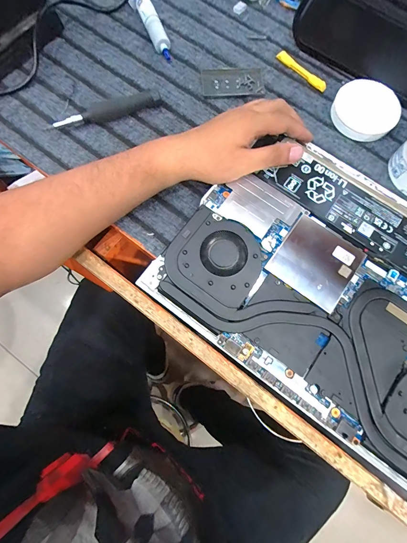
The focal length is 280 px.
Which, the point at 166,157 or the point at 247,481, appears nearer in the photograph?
the point at 166,157

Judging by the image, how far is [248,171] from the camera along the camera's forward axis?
11.48 inches

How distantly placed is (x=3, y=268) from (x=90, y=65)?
0.296 metres

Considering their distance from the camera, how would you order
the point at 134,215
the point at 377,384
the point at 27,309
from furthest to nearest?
the point at 27,309, the point at 134,215, the point at 377,384

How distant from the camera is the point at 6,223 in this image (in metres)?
0.247

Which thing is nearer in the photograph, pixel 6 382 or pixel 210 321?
pixel 210 321

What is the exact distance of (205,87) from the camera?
36.4 centimetres

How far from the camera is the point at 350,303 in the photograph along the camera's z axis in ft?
0.918

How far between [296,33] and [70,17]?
307mm

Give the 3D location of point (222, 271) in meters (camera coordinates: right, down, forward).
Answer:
(0.019, 0.000, 0.283)

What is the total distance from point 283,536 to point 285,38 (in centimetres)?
75.0

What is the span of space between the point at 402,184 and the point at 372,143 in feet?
0.218

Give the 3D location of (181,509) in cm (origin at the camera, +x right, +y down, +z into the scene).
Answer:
(-2.3, 25.7, 30.3)

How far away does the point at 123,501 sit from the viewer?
28.2 centimetres

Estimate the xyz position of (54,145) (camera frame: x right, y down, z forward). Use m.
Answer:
(-0.182, -0.155, 0.343)

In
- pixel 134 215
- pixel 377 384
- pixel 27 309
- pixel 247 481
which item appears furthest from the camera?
pixel 27 309

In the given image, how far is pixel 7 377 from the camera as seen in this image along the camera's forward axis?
39.92 inches

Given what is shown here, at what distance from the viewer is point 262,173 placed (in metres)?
0.312

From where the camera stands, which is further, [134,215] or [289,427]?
[134,215]

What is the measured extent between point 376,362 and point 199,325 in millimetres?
172

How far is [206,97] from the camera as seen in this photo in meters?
0.364

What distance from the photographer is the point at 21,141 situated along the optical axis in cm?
34.2

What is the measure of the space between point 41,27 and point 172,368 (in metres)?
0.922
